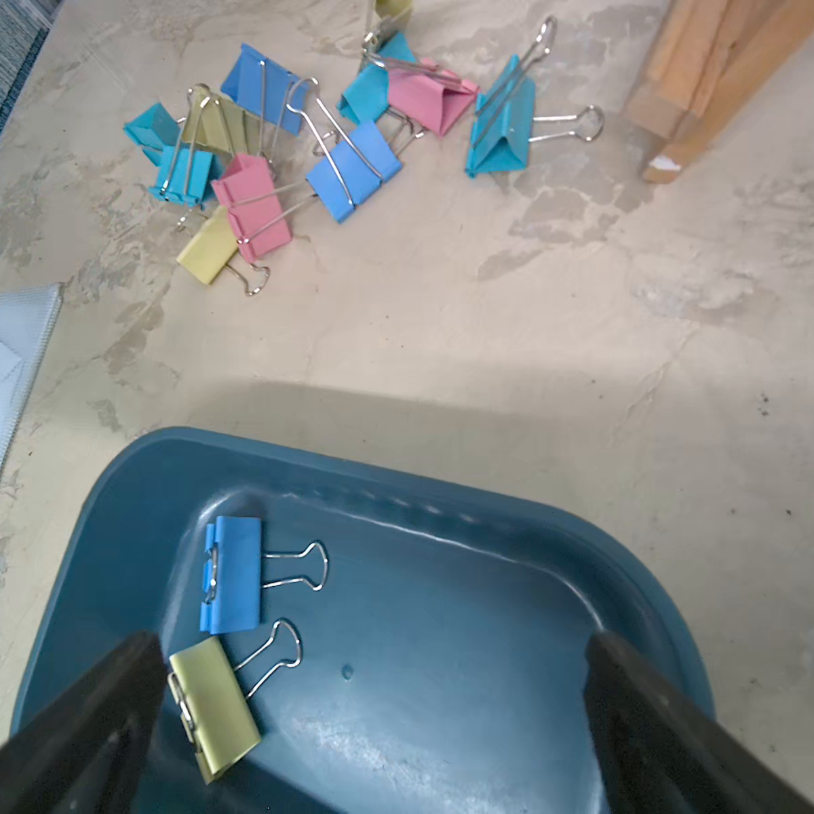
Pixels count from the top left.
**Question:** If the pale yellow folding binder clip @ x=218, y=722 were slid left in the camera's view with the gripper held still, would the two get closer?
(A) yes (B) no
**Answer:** (B)

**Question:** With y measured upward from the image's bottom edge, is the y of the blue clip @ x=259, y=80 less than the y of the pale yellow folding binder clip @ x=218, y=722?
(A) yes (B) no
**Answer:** (B)

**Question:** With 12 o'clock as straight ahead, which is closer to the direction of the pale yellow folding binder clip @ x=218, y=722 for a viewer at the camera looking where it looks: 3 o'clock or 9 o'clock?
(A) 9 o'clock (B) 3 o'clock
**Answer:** (A)

